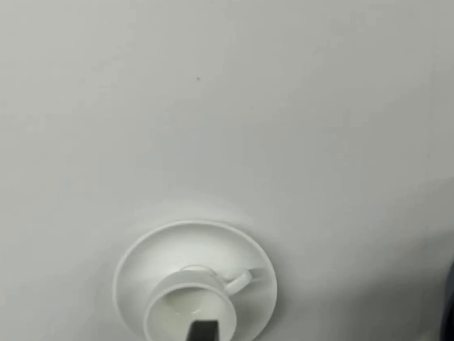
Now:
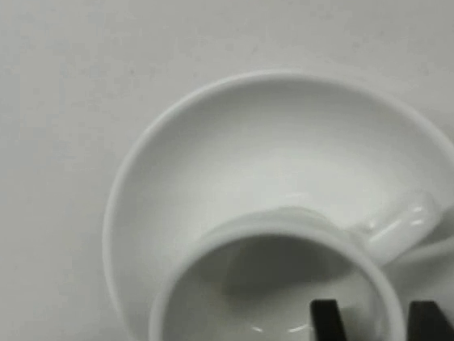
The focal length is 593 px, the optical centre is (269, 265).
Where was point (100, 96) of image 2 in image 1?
[114, 216]
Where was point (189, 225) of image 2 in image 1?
[153, 269]
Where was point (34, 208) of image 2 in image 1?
[72, 261]
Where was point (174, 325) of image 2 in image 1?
[148, 313]
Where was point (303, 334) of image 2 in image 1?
[202, 312]
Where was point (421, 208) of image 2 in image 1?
[253, 263]
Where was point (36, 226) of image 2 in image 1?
[72, 269]
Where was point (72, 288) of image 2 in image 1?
[88, 297]
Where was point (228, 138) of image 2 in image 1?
[175, 236]
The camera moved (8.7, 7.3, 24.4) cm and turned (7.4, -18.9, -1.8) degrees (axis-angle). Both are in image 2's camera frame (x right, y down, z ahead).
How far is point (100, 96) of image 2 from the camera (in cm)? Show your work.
Match in image 1: (114, 216)
Lens distortion: small
With the camera's turn undone = (114, 216) rotated by (-7.4, 18.9, 1.8) degrees = (314, 292)
Parallax in x = 314 − 100 = 214 px
Pixels from centre = 314 − 269 = 45 px
Depth = (focal length × move right − pixels from centre × move ahead) / parallax = (593 × 8.7 − 45 × 24.4) / 214 = (5159.1 − 1098) / 214 = 4061.1 / 214 = 19.0 cm
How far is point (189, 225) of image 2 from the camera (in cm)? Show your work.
Match in image 1: (153, 269)
Lens distortion: small
With the camera's turn undone = (153, 269) rotated by (-7.4, 18.9, 1.8) degrees = (349, 346)
Parallax in x = 349 − 189 = 160 px
Pixels from centre = 349 − 269 = 80 px
Depth = (focal length × move right − pixels from centre × move ahead) / parallax = (593 × 8.7 − 80 × 24.4) / 160 = (5159.1 − 1952) / 160 = 3207.1 / 160 = 20.0 cm
